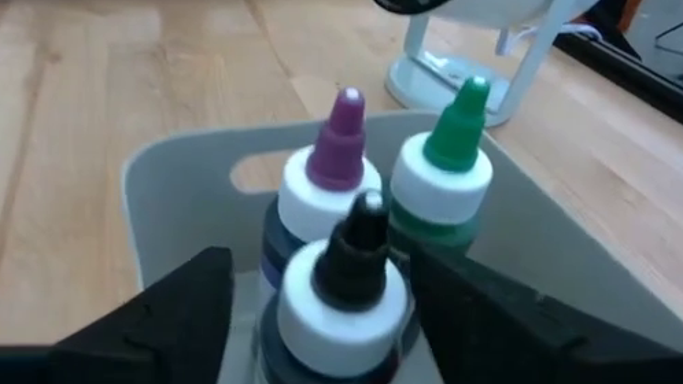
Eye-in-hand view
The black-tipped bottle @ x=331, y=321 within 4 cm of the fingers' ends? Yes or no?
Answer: yes
